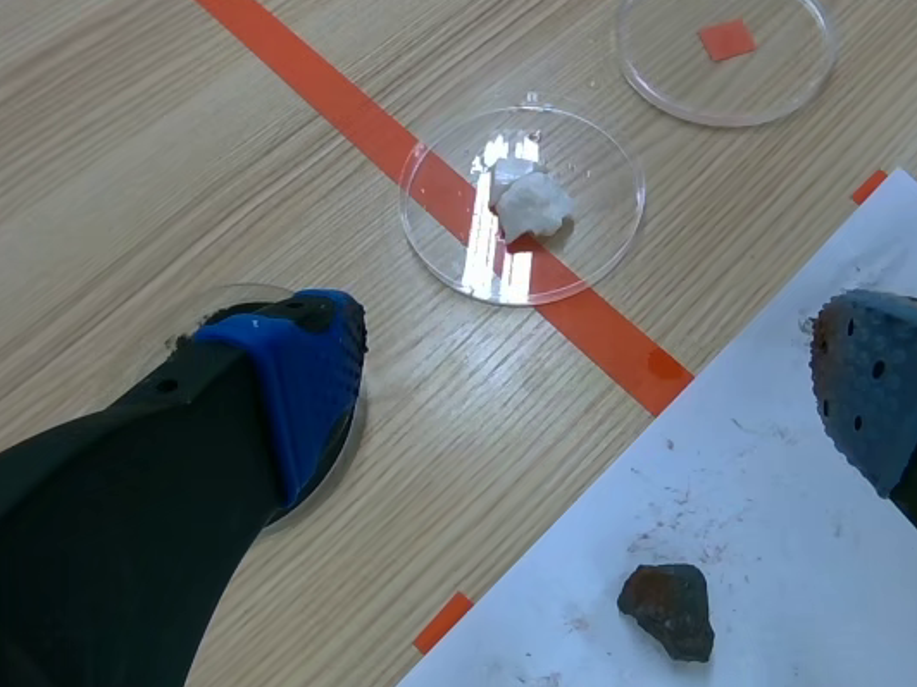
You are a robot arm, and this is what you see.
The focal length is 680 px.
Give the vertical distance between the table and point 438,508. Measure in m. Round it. Approx. 0.00 m.
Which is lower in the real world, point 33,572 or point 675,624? Point 675,624.
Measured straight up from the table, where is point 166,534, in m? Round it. Approx. 0.14 m.
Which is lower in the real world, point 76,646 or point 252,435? Point 252,435.
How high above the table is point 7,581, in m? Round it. Approx. 0.16 m.
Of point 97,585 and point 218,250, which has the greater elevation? Point 97,585.
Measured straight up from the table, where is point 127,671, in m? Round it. Approx. 0.14 m.
